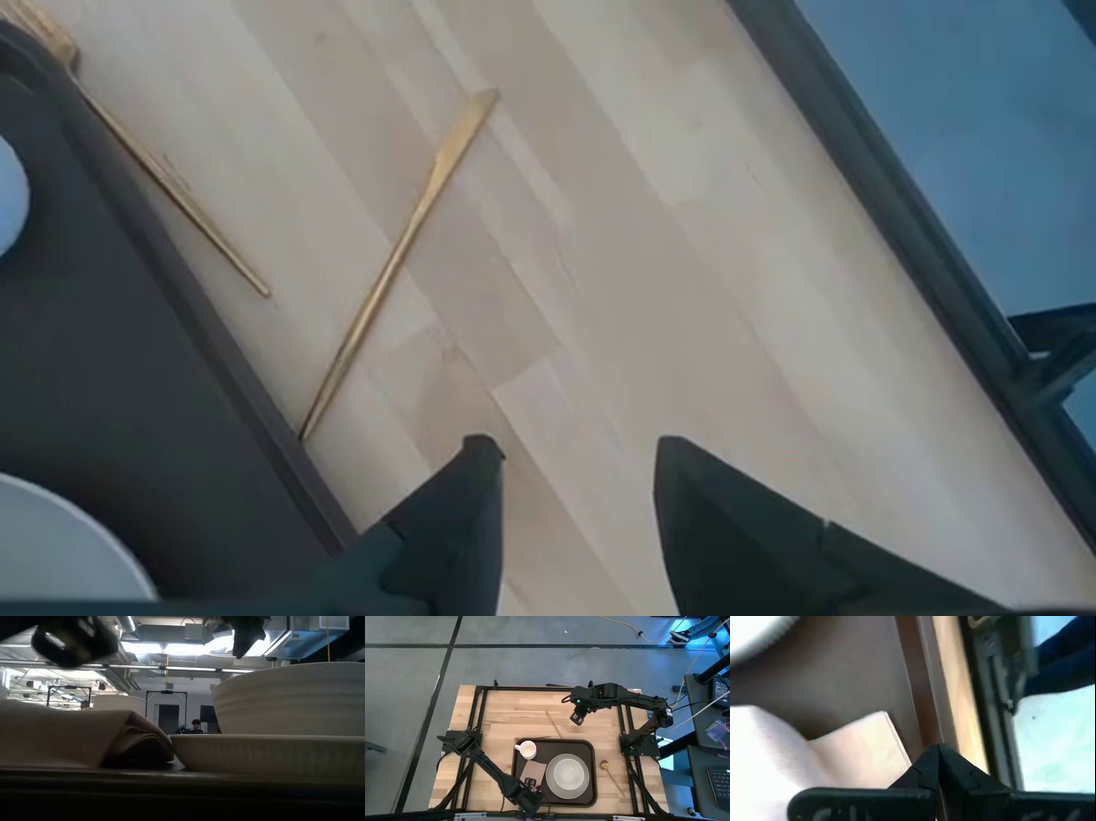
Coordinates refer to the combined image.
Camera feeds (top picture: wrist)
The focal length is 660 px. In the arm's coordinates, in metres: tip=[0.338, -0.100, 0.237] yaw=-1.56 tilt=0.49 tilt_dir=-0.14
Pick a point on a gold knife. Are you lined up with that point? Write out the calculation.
Gold knife: pixel (398, 259)
Where the gripper would land: (488, 457)
Error right in the picture: about -0.049 m
Error up in the picture: about 0.106 m
Picture right, in the arm's axes = (cos(yaw), sin(yaw)) = (cos(-1.56), sin(-1.56)) = (0.011, -1.000)
Picture up, in the arm's axes = (-sin(yaw), cos(yaw)) = (1.000, 0.011)
Move = error right * picture right + error up * picture up = -0.049 * (0.011, -1.000) + 0.106 * (1.000, 0.011) = (0.105, 0.050) m
Goal = tip + move = (0.338, -0.100) + (0.105, 0.050) = (0.443, -0.050) m
Length of the move = sqrt(0.105^2 + 0.050^2) = 0.116 m
Lined up (within 0.02 m)? 0.116 >= 0.02, so no
